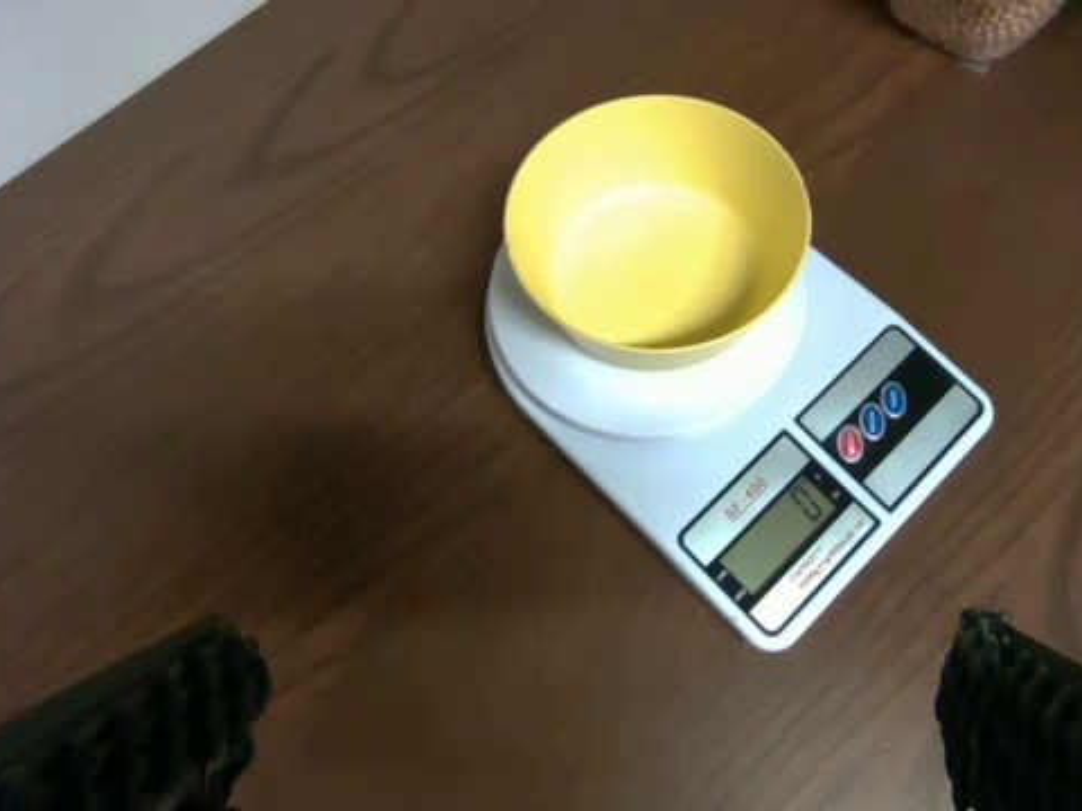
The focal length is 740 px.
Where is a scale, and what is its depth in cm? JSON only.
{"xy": [769, 453], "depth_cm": 31.1}
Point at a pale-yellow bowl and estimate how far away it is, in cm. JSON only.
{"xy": [659, 215], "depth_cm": 33.3}
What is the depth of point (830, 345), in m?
0.327
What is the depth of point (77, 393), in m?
0.364
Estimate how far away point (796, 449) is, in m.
0.312
